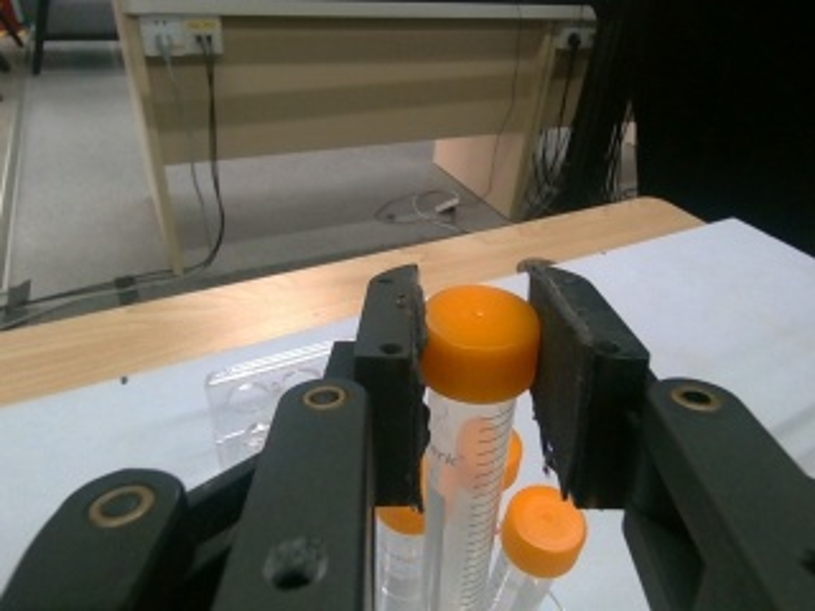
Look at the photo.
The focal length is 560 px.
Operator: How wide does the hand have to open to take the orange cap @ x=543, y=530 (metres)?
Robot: About 0.021 m
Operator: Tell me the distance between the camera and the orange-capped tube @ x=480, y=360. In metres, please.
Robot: About 0.095 m
